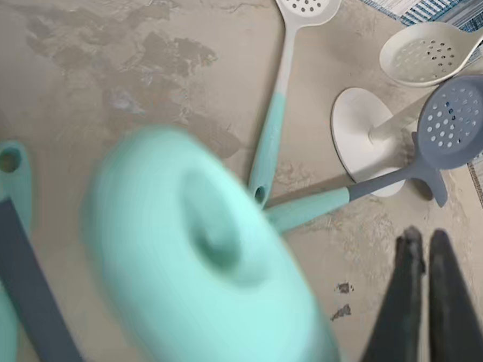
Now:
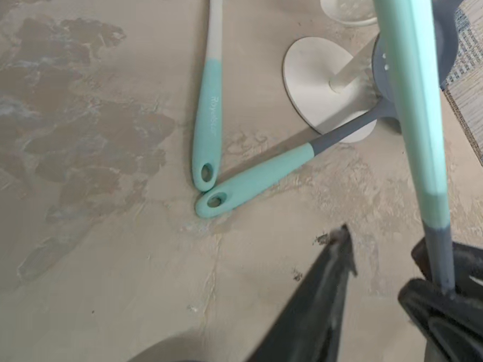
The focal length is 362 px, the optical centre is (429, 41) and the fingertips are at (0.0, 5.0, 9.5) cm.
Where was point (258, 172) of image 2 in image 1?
[299, 206]
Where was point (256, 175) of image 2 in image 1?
[297, 208]
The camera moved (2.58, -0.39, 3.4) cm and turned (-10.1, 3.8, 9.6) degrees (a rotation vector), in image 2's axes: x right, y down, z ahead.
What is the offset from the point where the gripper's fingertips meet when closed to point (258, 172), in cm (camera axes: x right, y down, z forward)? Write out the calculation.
Same point in image 1: (299, 206)
Lens distortion: small
Corrected for the turn = (299, 206) rotated by (10.1, -3.8, -9.6) degrees = (304, 157)
Disparity in x = 304 − 258 = 46 px
Pixels from centre = 304 − 429 = -125 px
Depth = (focal length × move right − pixels from centre × move ahead) / disparity = (362 × 2.58 − (-125) × 3.4) / 46 = (933.96 − (-425)) / 46 = 1358.96 / 46 = 29.5 cm
Right of the camera ≈ -13.9 cm
Down from the camera ≈ 10.1 cm
Offset = (right, down, depth) − fingertips = (-13.9, 10.1, 29.5) − (0.0, 5.0, 9.5) = (-13.9, 5.1, 20.0) cm
Between the fingers? no
